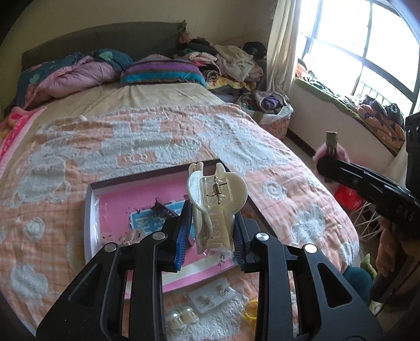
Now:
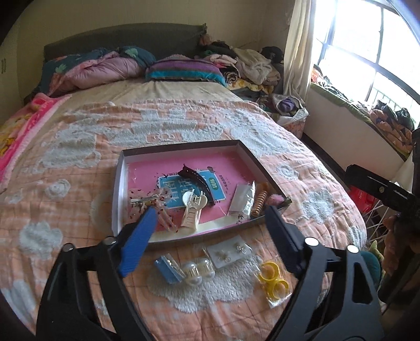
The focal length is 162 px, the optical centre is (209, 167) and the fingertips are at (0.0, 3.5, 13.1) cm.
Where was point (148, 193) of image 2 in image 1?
[120, 237]
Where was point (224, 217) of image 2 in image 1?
[204, 258]
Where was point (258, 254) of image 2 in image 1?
[244, 293]
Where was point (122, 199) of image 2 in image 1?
[95, 242]
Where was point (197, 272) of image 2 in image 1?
[180, 322]
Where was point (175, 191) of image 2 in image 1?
[149, 232]
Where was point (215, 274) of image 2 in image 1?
[199, 319]
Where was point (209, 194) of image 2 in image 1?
[187, 232]
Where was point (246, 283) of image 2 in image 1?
[232, 322]
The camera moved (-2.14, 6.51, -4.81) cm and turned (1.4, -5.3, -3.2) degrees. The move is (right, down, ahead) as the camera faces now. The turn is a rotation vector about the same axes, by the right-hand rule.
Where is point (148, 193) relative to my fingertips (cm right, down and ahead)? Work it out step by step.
In image 1: (120, 237)
Lens distortion: too large to triangulate
Estimated depth ≈ 26.8 cm
Right of the camera ≈ -10.7 cm
Down from the camera ≈ 4.6 cm
Offset = (right, down, depth) − fingertips = (-10.7, 4.6, 26.8) − (0.0, 3.5, 13.1) = (-10.7, 1.1, 13.7) cm
Between the fingers? no
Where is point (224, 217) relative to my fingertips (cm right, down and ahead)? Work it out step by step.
In image 1: (204, 258)
Lens distortion: too large to triangulate
Estimated depth ≈ 27.8 cm
Right of the camera ≈ 2.6 cm
Down from the camera ≈ 9.0 cm
Offset = (right, down, depth) − fingertips = (2.6, 9.0, 27.8) − (0.0, 3.5, 13.1) = (2.6, 5.5, 14.7) cm
Between the fingers? no
